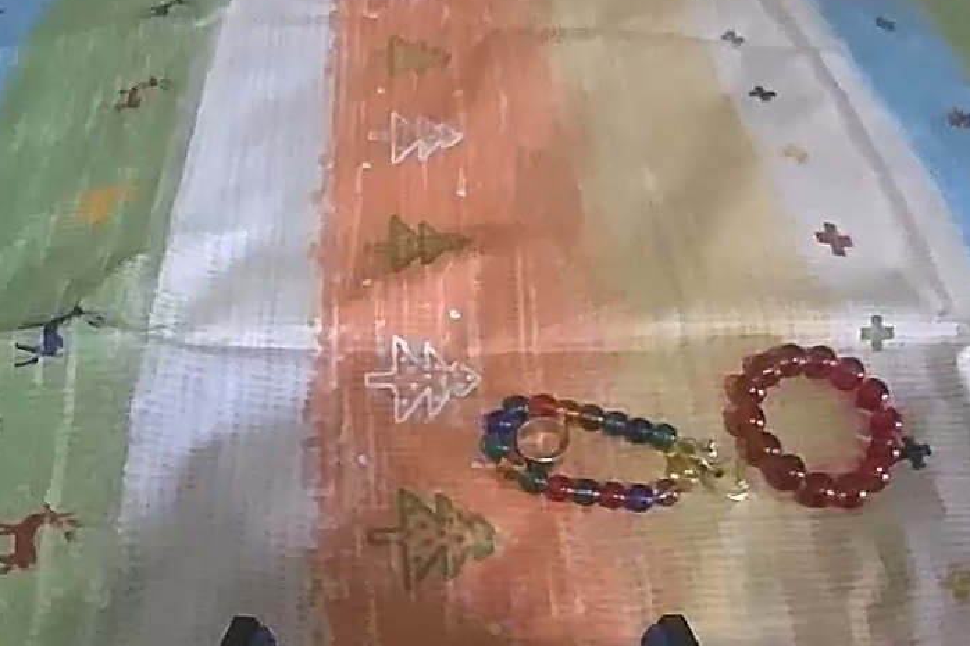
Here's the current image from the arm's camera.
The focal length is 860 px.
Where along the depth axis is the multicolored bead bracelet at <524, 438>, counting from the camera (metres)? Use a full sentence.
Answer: In this image, the depth of the multicolored bead bracelet at <524, 438> is roughly 0.308 m.
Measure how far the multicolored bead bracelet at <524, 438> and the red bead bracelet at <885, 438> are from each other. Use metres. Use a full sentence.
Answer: The actual distance between the multicolored bead bracelet at <524, 438> and the red bead bracelet at <885, 438> is close to 0.147 m.
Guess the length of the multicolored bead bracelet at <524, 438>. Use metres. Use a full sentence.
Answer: Judging from the image, the multicolored bead bracelet at <524, 438> is about 0.091 m long.
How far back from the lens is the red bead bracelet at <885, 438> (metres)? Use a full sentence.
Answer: Looking through the camera, the red bead bracelet at <885, 438> is about 0.311 m away.
